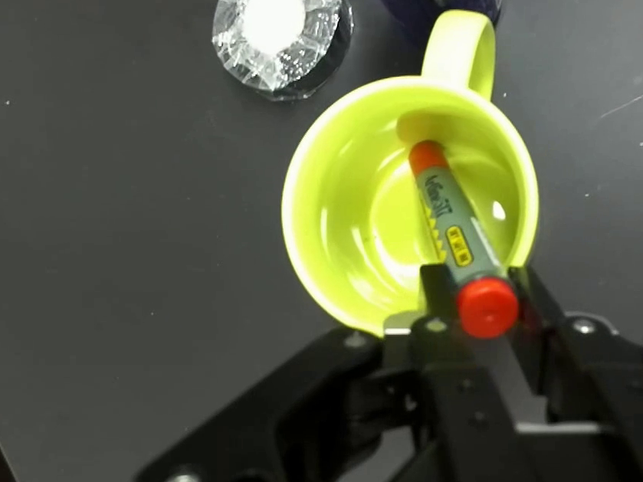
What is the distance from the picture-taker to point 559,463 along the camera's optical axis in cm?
8.5

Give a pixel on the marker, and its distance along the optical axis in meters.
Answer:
[455,221], 0.168 meters

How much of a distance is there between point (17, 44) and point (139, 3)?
0.313 feet

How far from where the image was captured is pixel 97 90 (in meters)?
0.358

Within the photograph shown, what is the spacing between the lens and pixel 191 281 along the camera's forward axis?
0.331 meters

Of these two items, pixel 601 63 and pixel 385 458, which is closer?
pixel 601 63

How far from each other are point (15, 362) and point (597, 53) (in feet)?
1.256

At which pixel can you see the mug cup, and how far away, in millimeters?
[349, 198], 219 millimeters

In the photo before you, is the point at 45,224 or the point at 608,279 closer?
the point at 608,279

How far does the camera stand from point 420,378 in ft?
0.352

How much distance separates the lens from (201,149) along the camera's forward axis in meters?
0.329

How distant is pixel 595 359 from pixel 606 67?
19.2 centimetres

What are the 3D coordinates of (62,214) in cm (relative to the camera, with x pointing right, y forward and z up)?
(-15.9, 36.7, 1.7)

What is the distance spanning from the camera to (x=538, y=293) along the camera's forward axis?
0.143 metres

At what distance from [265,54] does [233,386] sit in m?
0.180

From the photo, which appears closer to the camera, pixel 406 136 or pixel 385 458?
pixel 406 136

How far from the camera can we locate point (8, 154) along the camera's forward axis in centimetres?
38.5

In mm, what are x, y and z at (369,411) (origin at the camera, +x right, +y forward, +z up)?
(10, 120, -37)

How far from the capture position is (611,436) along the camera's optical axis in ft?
0.285
